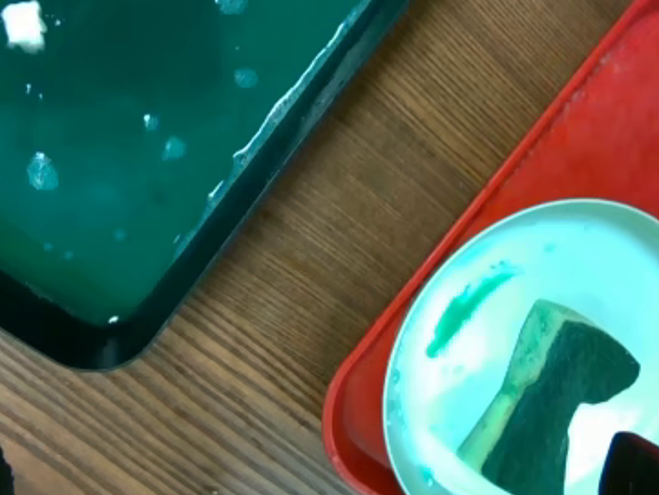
Measured from the camera, the farther of the green tray near (88, 92) and pixel (261, 296) is pixel (261, 296).
Measured from the camera, the farther of pixel (355, 143) and pixel (484, 479) is pixel (484, 479).
Measured from the camera, the farther of pixel (453, 410) and pixel (223, 242) is pixel (453, 410).
From where the picture was taken, pixel (366, 344) is about twenty-eight centimetres away.
